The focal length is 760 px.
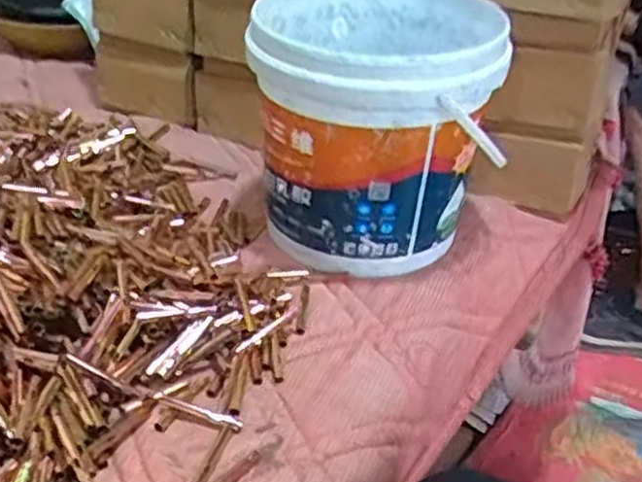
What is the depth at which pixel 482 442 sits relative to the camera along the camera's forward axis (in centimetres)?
114.9

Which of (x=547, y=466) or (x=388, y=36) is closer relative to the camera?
(x=388, y=36)

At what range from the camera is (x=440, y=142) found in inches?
25.92

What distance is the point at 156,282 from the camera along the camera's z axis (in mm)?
592

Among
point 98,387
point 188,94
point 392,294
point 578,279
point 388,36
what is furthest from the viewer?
point 578,279

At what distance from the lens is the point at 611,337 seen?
4.575ft

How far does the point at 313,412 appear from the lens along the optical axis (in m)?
0.519

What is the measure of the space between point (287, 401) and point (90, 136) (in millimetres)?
417

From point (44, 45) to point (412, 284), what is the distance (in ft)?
2.128

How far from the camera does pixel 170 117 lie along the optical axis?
0.890m

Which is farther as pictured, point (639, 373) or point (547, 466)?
point (639, 373)

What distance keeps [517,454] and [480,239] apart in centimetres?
52.3

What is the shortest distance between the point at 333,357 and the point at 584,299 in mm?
679

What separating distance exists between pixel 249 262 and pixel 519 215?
294mm

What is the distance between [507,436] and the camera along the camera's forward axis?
1124mm

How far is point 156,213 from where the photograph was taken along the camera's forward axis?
2.327 feet

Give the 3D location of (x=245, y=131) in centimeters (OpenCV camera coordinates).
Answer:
(-8.5, -12.0, 86.7)

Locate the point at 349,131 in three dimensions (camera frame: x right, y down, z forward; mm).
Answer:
(21, -81, 586)

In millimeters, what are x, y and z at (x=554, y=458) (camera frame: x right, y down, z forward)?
(355, 331, 1145)

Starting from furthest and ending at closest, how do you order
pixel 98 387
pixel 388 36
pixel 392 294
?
pixel 388 36, pixel 392 294, pixel 98 387

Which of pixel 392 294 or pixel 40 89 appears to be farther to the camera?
pixel 40 89

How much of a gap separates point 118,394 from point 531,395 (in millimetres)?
778

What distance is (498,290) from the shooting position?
73.1cm
